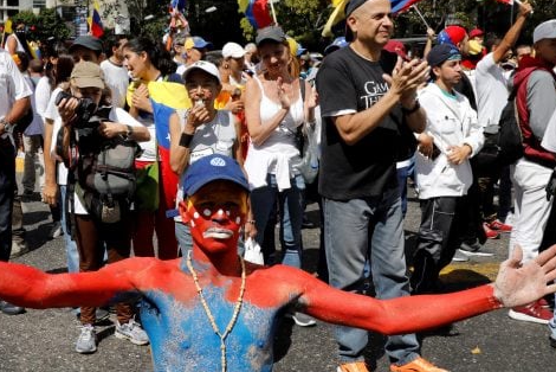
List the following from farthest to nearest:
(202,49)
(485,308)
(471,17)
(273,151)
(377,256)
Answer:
(471,17) → (202,49) → (273,151) → (377,256) → (485,308)

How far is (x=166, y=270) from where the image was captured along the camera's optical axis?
97.7 inches

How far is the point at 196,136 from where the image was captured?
4832mm

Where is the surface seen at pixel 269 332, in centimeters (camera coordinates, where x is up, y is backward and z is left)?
(-50, -242, 3)

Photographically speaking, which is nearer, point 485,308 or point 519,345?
point 485,308

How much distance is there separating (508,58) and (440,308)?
11710 millimetres

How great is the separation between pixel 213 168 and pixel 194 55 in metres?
6.38

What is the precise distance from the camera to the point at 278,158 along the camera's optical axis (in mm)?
5292

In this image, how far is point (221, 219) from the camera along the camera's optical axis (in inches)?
93.2

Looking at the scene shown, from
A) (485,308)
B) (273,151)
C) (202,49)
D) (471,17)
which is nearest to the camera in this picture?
(485,308)

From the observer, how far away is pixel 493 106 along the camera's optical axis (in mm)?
7923

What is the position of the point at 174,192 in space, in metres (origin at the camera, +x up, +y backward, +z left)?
(-0.05, -5.34, 0.79)

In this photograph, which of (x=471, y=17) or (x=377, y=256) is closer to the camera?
(x=377, y=256)

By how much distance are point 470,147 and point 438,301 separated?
3.25m

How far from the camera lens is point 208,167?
238 centimetres

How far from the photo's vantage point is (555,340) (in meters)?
5.22

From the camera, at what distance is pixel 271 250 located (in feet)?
20.0

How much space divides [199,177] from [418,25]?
47.9 m

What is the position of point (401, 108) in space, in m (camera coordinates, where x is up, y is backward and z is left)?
(0.47, -4.33, -0.74)

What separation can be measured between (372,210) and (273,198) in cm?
117

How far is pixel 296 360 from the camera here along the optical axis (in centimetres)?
480

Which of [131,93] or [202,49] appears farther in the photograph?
[202,49]

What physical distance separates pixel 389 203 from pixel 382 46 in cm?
97
